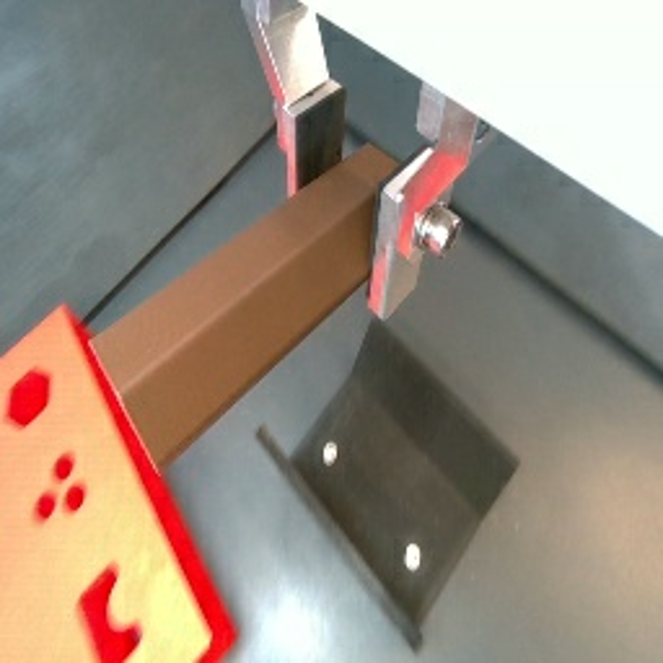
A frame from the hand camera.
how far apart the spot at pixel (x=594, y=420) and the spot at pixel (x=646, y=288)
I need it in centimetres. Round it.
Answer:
~8 centimetres
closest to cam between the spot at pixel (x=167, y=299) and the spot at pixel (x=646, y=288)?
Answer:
the spot at pixel (x=167, y=299)
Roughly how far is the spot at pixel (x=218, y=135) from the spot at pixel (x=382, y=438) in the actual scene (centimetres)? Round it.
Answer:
~27 centimetres
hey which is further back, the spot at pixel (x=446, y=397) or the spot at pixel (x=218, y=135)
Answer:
the spot at pixel (x=218, y=135)
